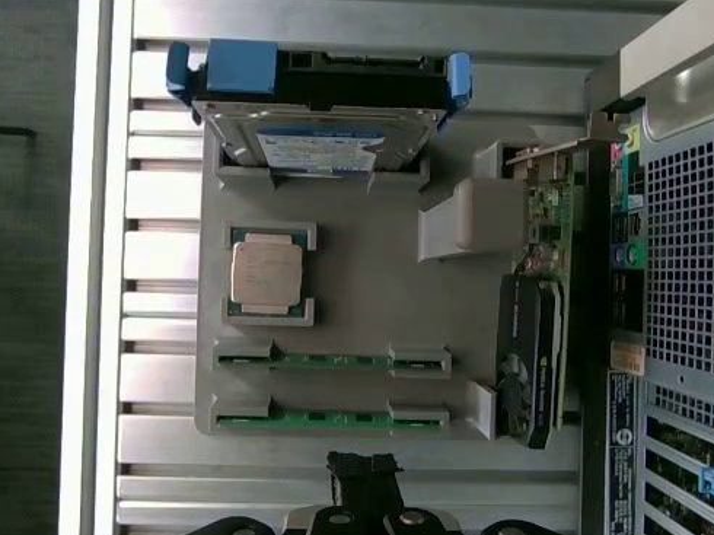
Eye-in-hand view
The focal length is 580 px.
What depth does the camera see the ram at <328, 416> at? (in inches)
14.1 in.
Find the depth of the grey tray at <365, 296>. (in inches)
14.6 in.
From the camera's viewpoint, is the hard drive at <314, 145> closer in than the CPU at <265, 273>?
Yes.
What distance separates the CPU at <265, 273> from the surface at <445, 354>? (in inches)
4.7 in.
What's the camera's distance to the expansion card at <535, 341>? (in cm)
30.5 cm.
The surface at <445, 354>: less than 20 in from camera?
Yes.
